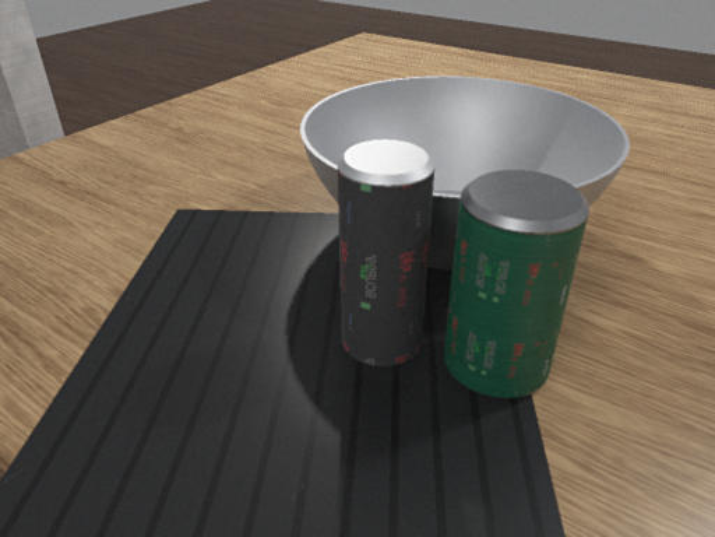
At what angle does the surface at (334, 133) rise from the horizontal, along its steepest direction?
64 degrees
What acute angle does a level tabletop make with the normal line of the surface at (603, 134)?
16 degrees
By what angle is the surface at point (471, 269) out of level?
90 degrees
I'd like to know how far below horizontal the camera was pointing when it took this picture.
35 degrees
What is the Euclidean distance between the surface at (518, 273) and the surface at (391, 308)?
8 cm
